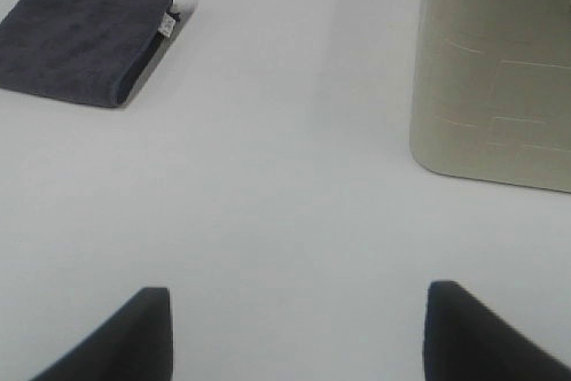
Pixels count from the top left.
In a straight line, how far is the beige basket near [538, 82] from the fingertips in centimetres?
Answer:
30.7 cm.
